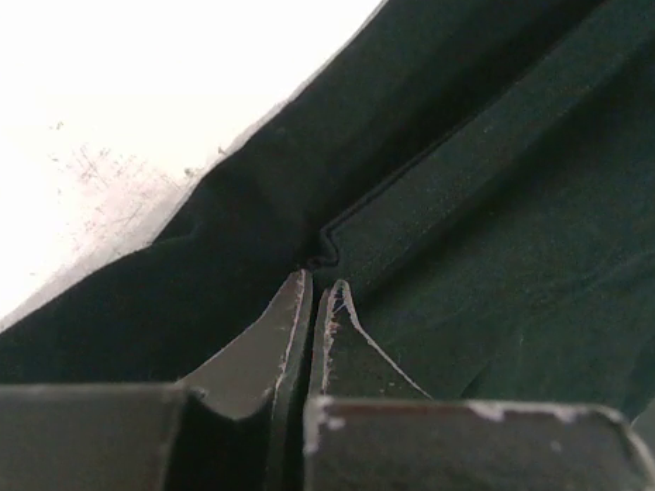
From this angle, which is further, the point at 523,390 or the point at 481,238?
the point at 523,390

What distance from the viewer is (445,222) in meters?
0.193

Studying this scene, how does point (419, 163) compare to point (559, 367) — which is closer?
point (419, 163)

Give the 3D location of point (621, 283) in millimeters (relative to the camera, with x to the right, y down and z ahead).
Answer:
(133, 17, 248)

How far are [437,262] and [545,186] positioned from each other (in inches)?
2.06

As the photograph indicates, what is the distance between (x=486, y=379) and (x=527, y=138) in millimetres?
100

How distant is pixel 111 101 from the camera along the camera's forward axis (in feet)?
0.480

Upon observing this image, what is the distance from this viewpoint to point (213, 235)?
15.9cm

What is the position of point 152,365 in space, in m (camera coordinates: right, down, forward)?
(-0.052, 0.036, 0.167)

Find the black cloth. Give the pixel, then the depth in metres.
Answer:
(537, 179), 0.203 metres

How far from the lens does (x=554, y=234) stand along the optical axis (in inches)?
8.21

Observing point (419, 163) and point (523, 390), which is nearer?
point (419, 163)

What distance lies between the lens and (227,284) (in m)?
0.166

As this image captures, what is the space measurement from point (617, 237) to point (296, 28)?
0.153 metres

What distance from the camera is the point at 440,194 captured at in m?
0.189

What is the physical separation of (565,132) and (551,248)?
0.044m

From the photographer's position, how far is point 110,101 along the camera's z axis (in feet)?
0.479

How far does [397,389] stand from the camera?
78 mm
